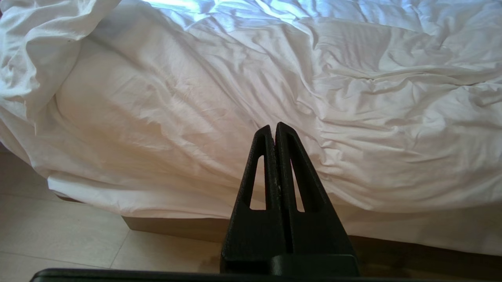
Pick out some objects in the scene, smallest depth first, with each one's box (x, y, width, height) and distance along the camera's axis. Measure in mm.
1. white duvet: [0, 0, 502, 218]; 420 mm
2. wooden bed frame: [122, 216, 380, 65]; 773 mm

